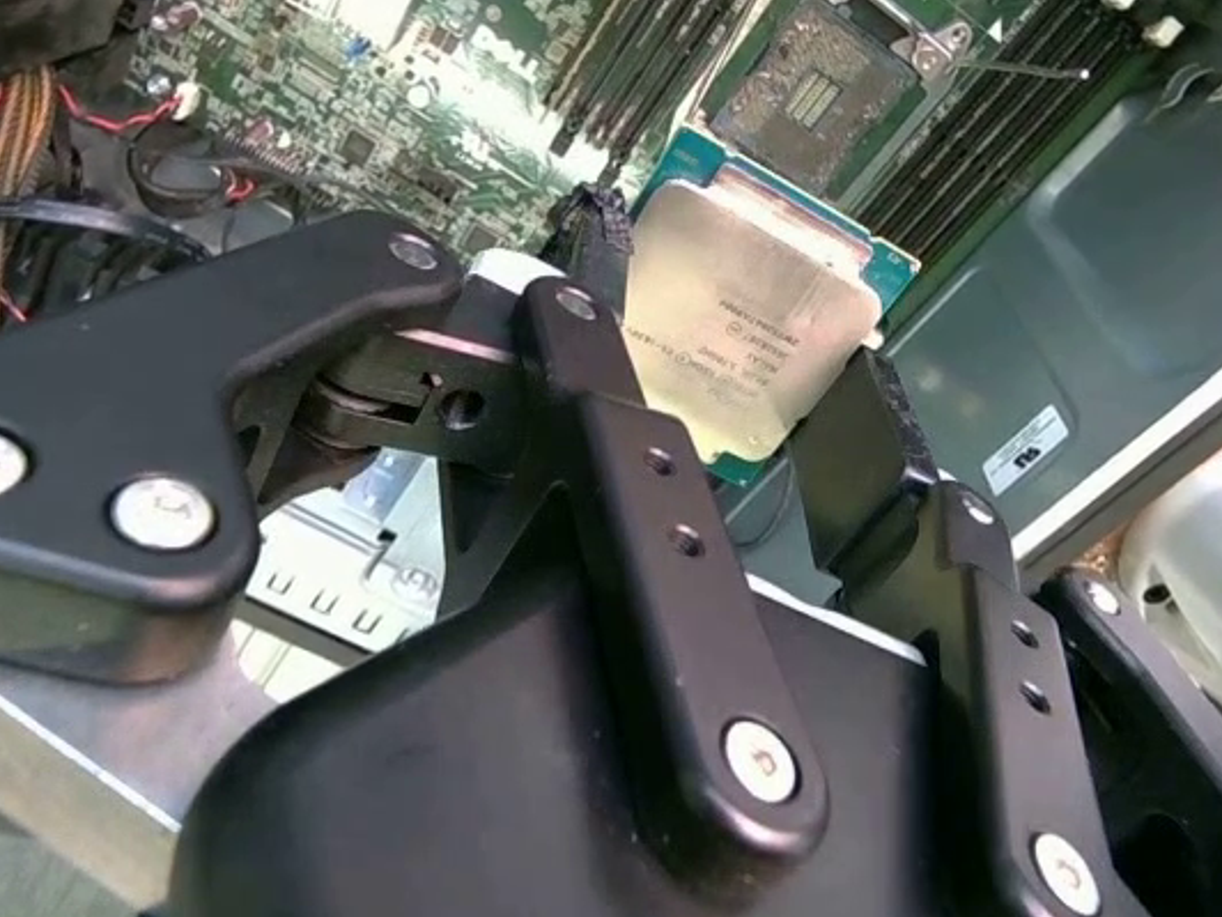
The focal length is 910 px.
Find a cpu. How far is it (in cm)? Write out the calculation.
Location: (743, 327)
Edges: (633, 254), (835, 377)
Span in the image = sqrt((835 - 633)^2 + (377 - 254)^2) = 237 px
True span ≈ 4.1 cm
Distance from the camera = focal length * true span / span in the image = 910 * 4.1 / 237 = 15.7 cm
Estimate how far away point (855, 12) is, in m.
0.315
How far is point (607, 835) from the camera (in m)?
0.061
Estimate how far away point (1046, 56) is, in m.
0.319
